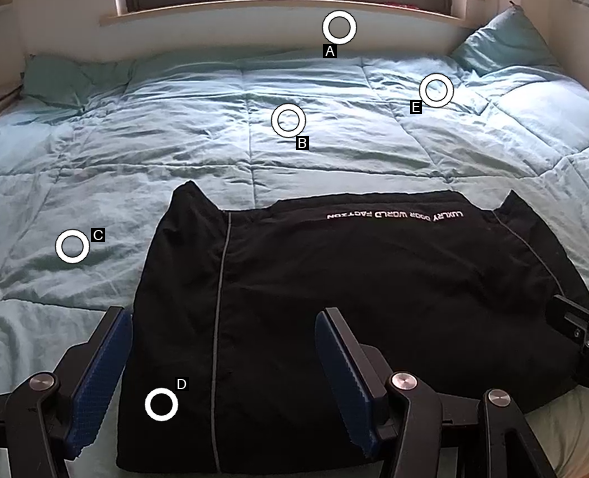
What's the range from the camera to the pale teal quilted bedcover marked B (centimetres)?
77.4 cm
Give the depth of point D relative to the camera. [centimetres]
25.8 cm
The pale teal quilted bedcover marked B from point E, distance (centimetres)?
56.2 cm
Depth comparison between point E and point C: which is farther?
point E
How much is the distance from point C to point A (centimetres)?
107.9 cm
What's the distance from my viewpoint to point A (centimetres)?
102.5 cm
